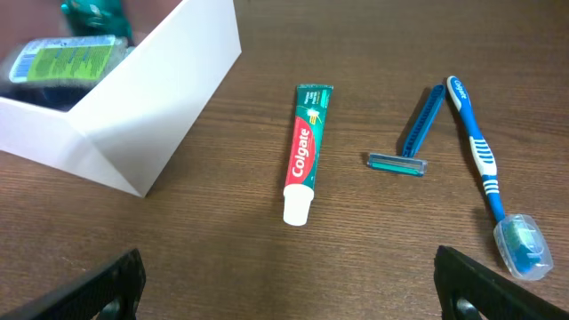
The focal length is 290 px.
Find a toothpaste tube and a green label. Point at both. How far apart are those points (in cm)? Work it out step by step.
Toothpaste tube: pixel (313, 93), depth ~ 25.9 cm
Green label: pixel (77, 62), depth ~ 24.0 cm
Difference across the image ~ 20.1 cm
Depth difference = 25.9 - 24.0 = 1.9 cm
Distance = sqrt(difference across the image**2 + depth difference**2) = sqrt(20.1**2 + 1.9**2) = 20.2 cm
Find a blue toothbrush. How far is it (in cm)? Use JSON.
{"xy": [520, 240], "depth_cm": 17.3}
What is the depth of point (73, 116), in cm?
14.6
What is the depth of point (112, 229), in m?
0.207
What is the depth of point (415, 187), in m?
0.218
